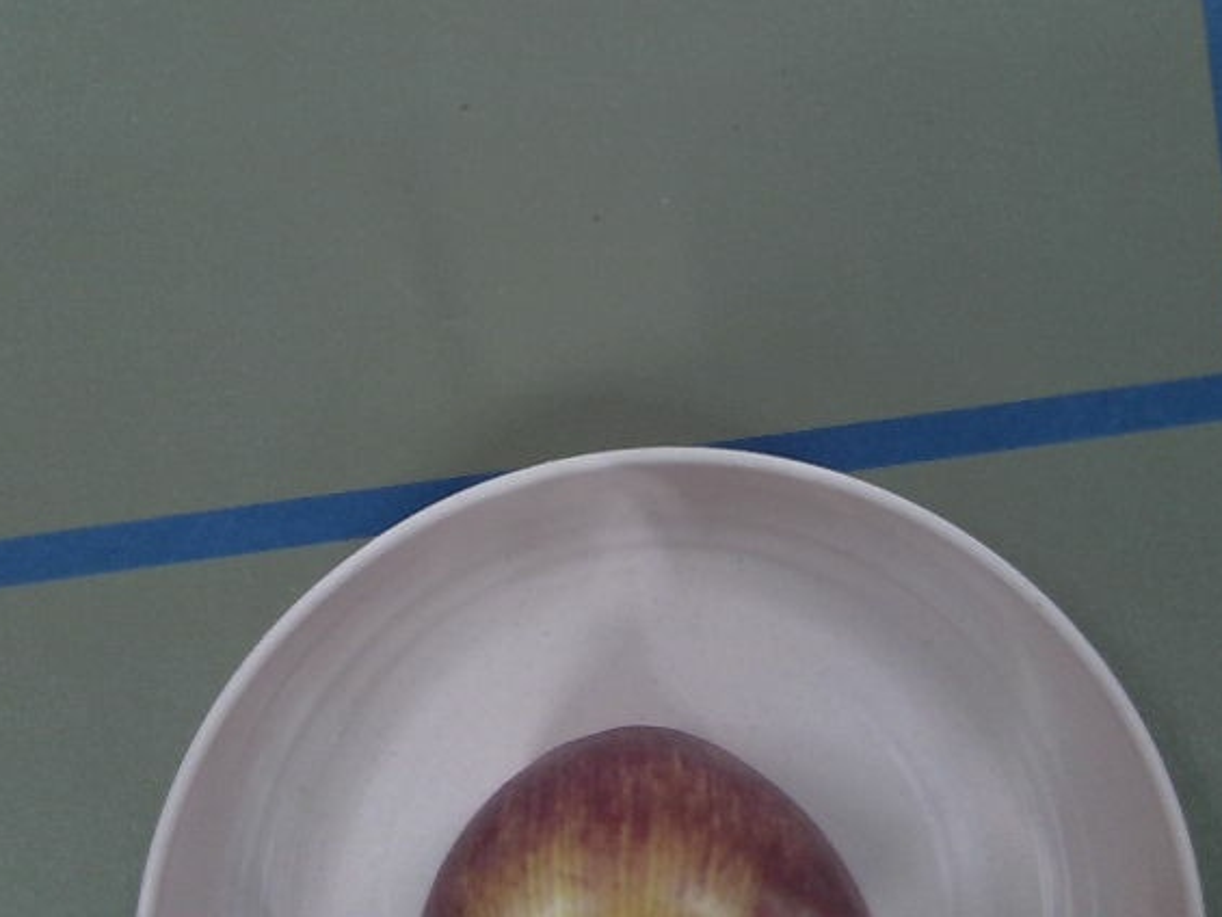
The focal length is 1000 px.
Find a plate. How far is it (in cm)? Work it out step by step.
Position in the image: (645, 572)
Edge pixels: (230, 682), (1117, 682)
Span in pixels = 1117 - 230 = 887 px
Actual span ~ 16.3 cm
Distance = focal length * actual span / span in pixels = 1000 * 16.3 / 887 = 18.4 cm
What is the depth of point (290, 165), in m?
0.210
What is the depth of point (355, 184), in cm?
21.0
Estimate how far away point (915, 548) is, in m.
0.191
